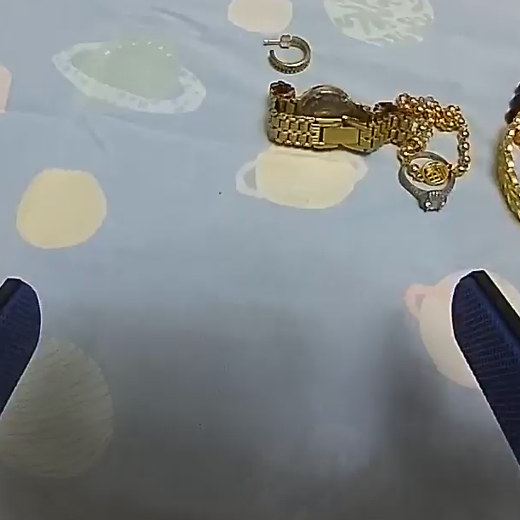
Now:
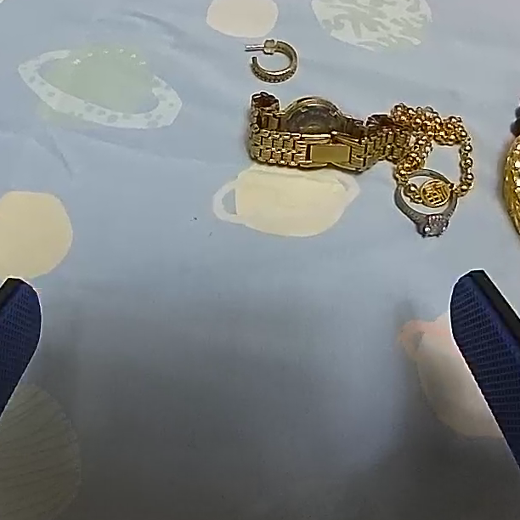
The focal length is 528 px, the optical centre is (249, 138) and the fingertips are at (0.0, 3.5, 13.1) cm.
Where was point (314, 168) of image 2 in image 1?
[327, 149]
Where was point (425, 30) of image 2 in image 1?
[428, 28]
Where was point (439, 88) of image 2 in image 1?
[440, 79]
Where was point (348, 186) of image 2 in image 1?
[357, 165]
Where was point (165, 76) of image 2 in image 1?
[190, 66]
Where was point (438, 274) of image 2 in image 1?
[438, 242]
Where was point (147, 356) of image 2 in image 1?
[174, 316]
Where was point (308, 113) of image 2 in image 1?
[322, 99]
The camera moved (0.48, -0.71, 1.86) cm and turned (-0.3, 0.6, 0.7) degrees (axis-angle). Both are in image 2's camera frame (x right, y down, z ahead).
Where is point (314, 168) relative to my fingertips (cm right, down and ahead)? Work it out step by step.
Same point in image 1: (327, 149)
Lens distortion: small
Without the rotation = (327, 149) rotated by (0.3, -0.6, -0.7) degrees = (321, 145)
Shift in y = 145 − 168 = -23 px
Pixels from centre = 145 − 138 = 7 px
Depth = (focal length × move down − pixels from centre × move ahead) / shift = (528 × (-0.71) − 7 × 1.86) / (-23) = (-374.88 − 13.02) / (-23) = -387.9 / (-23) = 16.9 cm
Right of the camera = (x − centre x) × depth / focal length = (314 − 249) × 16.9 / 528 = 2.1 cm
Down from the camera = (y − centre y) × depth / focal length = (168 − 138) × 16.9 / 528 = 1.0 cm
From the fingertips = (right, down, depth) − fingertips = (2.1, 1.0, 16.9) − (0.0, 3.5, 13.1) = (2.1, -2.5, 3.8) cm
Between the fingers? no
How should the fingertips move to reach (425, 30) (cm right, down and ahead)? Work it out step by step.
Same point in image 1: (428, 28)
Lens distortion: too large to triangulate
Depth ≈ 20.9 cm
Right of the camera ≈ 7.4 cm
Down from the camera ≈ -4.5 cm
From the fingertips = (right, down, depth) − fingertips = (7.4, -4.5, 20.9) − (0.0, 3.5, 13.1) = (7.4, -8.0, 7.8) cm
Between the fingers? no
